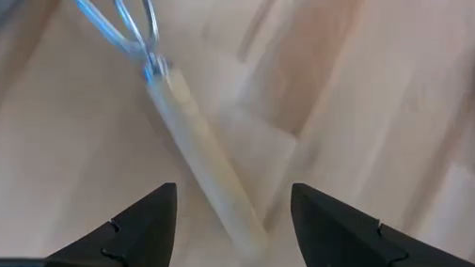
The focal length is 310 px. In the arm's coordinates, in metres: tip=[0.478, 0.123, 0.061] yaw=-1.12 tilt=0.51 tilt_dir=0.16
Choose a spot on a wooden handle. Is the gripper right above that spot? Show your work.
Wooden handle: pixel (201, 150)
Spot straight below the gripper: (219, 200)
Error right in the picture: about -0.008 m
Error up in the picture: about 0.022 m
Picture right, in the arm's axes = (cos(yaw), sin(yaw)) = (cos(-1.12), sin(-1.12)) = (0.436, -0.900)
Picture up, in the arm's axes = (-sin(yaw), cos(yaw)) = (0.900, 0.436)
Move = error right * picture right + error up * picture up = -0.008 * (0.436, -0.900) + 0.022 * (0.900, 0.436) = (0.016, 0.017) m
Goal = tip + move = (0.478, 0.123) + (0.016, 0.017) = (0.494, 0.140) m
Distance to move = sqrt(0.016^2 + 0.017^2) = 0.023 m
Lined up (within 0.02 m)? 0.023 >= 0.02, so no
